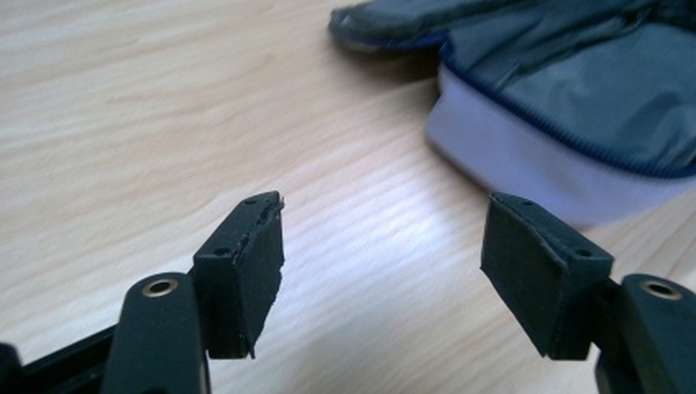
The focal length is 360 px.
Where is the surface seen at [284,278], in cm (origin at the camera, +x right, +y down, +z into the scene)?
(-2.4, 3.2, 14.0)

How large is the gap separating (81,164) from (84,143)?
1.5 centimetres

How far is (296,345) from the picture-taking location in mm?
125

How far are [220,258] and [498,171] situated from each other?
0.119 meters

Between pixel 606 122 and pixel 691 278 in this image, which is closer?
pixel 691 278

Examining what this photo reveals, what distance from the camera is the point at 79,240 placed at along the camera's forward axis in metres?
0.149

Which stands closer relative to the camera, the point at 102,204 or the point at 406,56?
the point at 102,204

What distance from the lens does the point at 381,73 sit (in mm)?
221

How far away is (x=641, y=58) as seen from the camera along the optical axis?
0.218m

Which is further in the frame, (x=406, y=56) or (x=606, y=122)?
(x=406, y=56)

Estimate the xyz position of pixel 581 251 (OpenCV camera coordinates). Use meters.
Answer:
(0.046, 0.011, 0.068)

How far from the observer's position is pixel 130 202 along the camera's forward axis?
0.526 feet

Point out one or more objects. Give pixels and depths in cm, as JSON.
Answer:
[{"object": "pouch", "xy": [565, 107], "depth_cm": 19.0}]

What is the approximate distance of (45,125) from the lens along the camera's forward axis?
0.189 m

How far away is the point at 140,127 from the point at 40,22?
0.492 feet

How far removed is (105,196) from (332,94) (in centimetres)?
12.7

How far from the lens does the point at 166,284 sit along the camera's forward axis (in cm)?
6.8

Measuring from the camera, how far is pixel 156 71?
0.718 feet
